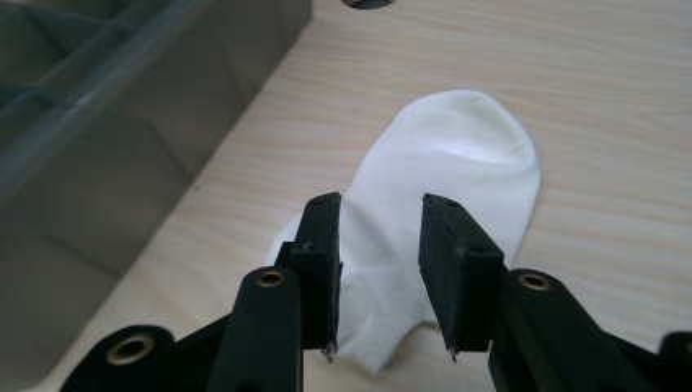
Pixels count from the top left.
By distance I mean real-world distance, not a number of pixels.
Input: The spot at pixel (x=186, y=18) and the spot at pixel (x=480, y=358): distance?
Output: 18.1cm
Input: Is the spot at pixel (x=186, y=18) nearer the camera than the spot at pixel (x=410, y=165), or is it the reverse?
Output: the spot at pixel (x=186, y=18)
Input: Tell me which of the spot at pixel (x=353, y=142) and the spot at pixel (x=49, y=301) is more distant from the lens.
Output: the spot at pixel (x=353, y=142)
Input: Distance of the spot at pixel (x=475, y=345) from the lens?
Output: 7.6cm
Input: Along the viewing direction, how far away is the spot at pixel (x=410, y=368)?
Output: 13.7cm
